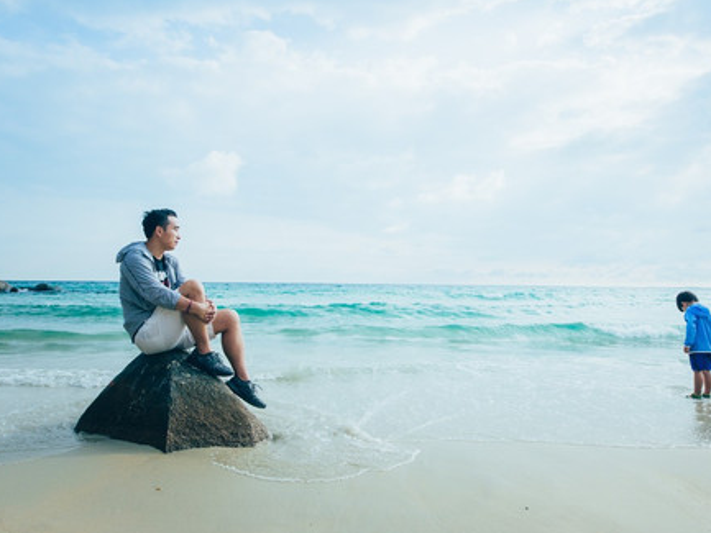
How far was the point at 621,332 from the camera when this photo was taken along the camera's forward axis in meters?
17.4

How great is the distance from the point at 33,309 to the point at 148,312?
23413 millimetres

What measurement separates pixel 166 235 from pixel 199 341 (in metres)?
1.08

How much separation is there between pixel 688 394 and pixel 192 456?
7325 millimetres

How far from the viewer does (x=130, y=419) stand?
5030 millimetres

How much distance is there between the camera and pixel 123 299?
5.28m

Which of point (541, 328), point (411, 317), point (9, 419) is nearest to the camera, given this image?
point (9, 419)

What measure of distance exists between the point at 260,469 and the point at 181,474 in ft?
1.90

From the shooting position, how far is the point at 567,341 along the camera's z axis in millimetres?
15843

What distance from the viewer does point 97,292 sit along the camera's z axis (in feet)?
148

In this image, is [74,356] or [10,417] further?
[74,356]

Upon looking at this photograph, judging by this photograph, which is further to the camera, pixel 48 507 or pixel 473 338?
pixel 473 338

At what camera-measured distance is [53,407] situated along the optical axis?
6.70 meters

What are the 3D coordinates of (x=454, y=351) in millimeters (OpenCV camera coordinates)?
(2454, 2091, 12940)

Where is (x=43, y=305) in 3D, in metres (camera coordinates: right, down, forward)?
(-14.75, 1.85, 26.60)

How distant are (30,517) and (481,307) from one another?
28526 millimetres

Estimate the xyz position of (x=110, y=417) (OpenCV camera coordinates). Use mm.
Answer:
(-2248, 1397, 5178)

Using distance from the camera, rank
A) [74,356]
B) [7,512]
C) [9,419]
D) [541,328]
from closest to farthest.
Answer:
[7,512], [9,419], [74,356], [541,328]

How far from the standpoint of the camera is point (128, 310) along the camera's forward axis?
5.29 meters

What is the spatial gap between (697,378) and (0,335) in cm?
1639

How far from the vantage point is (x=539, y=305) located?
33.9 metres

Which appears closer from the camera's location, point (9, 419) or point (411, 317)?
point (9, 419)

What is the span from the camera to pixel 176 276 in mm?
5459
